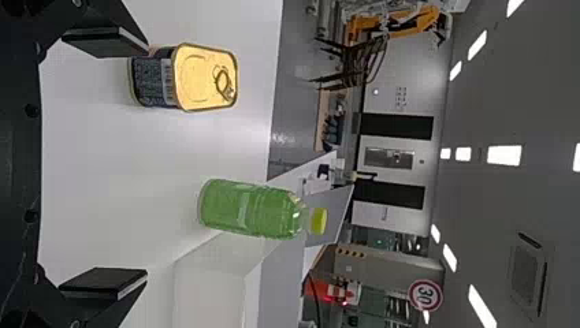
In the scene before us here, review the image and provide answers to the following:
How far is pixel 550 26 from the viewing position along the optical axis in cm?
349.4

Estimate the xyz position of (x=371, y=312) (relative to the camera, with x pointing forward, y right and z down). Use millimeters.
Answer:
(8269, 2277, 4209)

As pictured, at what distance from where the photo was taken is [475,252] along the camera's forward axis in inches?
187.47

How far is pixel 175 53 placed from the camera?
0.23 metres

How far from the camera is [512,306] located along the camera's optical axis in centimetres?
344.7

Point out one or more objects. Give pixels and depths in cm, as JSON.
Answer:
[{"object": "can", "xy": [205, 78], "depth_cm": 27.6}]

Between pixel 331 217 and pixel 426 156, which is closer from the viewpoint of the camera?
pixel 331 217

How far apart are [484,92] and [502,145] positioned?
4.672ft

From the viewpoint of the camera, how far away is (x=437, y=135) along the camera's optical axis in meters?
7.65

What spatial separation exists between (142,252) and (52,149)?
0.13 m

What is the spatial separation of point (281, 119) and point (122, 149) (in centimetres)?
286.5

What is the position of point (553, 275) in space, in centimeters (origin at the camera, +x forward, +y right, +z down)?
(280.3, 251.1, 107.7)

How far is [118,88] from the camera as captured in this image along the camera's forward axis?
0.774ft

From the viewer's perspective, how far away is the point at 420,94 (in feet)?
24.79

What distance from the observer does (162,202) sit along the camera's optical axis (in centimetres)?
30.0

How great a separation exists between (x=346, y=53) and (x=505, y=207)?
9.669 ft

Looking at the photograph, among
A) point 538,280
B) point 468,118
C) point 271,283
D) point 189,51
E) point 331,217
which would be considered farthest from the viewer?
point 468,118

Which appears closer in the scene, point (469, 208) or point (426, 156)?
point (469, 208)
